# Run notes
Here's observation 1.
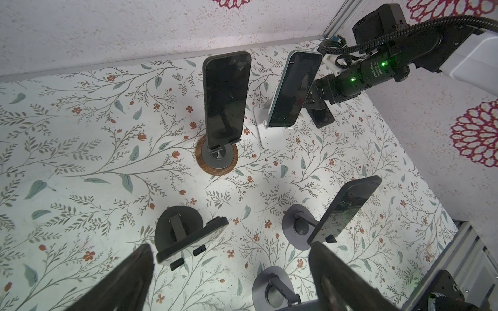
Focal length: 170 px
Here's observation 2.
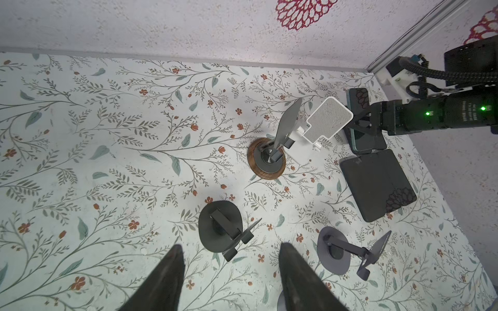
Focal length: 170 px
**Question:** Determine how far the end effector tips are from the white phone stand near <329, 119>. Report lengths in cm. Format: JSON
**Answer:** {"estimate_cm": 36.0}

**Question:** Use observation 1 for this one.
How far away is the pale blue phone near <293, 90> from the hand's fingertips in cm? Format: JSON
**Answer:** {"estimate_cm": 32.5}

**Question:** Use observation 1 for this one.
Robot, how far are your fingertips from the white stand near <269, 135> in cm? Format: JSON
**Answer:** {"estimate_cm": 35.8}

